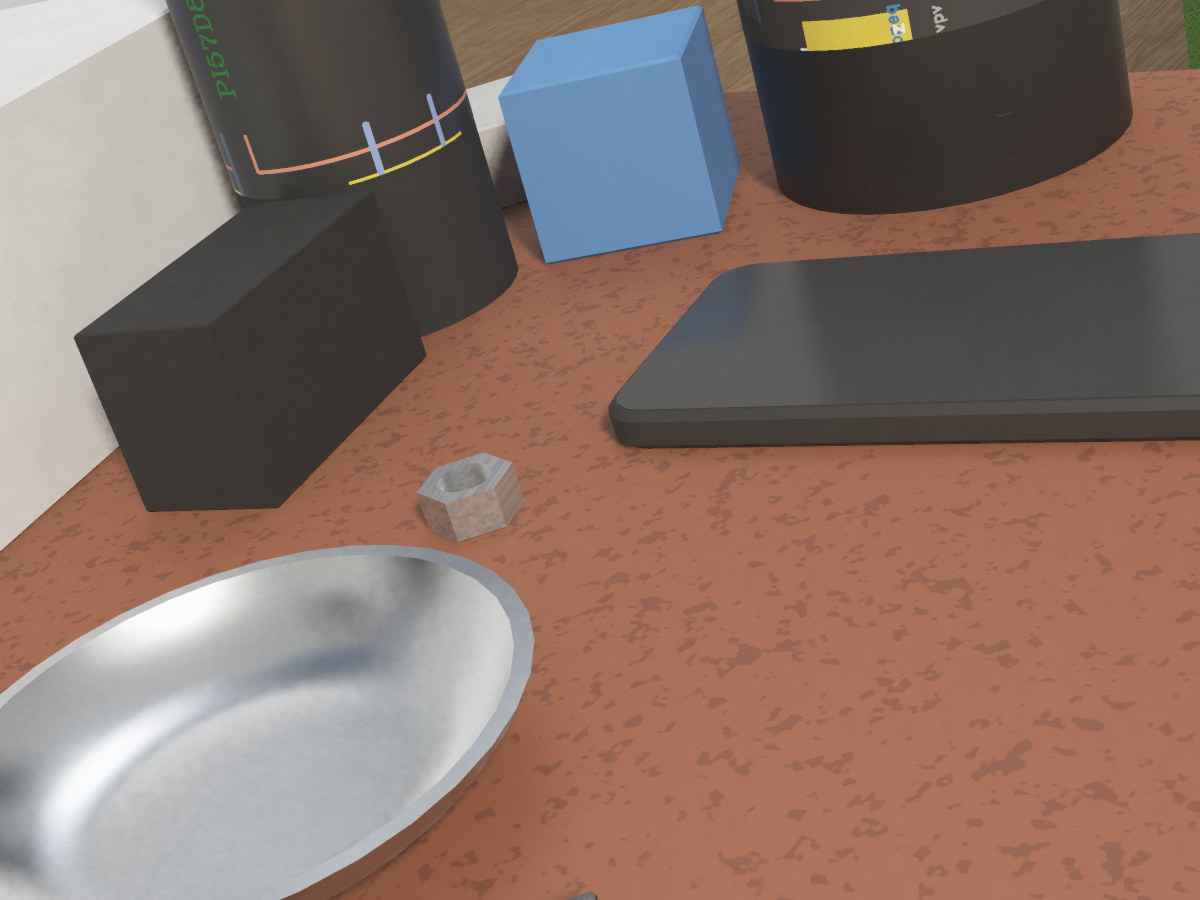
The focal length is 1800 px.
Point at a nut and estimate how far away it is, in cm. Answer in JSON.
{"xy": [471, 497], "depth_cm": 32.4}
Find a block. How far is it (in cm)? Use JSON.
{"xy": [254, 353], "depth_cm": 35.5}
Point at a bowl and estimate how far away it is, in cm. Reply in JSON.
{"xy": [259, 729], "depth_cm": 28.1}
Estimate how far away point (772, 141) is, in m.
0.441
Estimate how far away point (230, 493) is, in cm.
36.3
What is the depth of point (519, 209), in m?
0.491
